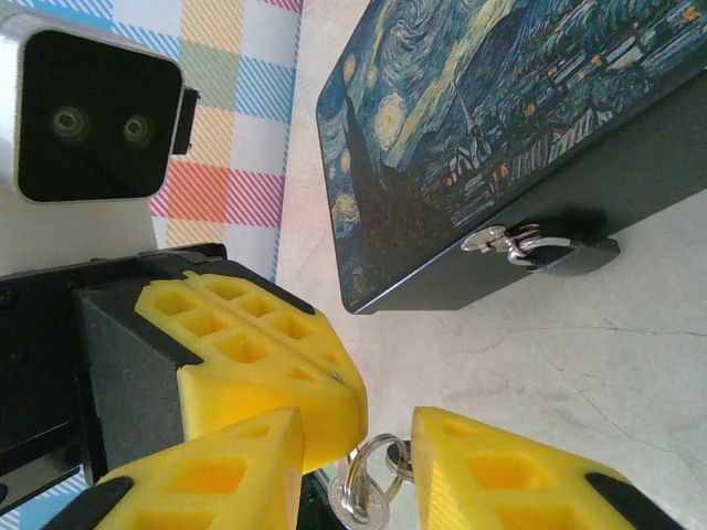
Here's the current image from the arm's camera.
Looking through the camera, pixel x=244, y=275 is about 0.135 m away.
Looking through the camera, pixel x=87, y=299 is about 0.102 m away.
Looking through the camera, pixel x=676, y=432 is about 0.185 m away.
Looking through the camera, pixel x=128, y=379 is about 0.098 m away.
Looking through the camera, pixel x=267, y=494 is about 0.063 m away.
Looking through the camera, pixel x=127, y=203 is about 0.132 m away.
